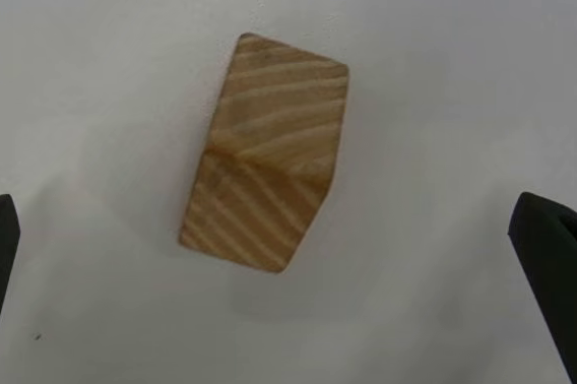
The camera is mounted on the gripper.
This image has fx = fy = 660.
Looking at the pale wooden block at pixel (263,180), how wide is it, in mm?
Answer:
approx. 24 millimeters
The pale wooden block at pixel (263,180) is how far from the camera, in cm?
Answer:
approx. 12.4 centimeters
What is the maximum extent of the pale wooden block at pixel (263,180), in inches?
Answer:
approx. 1.9 inches
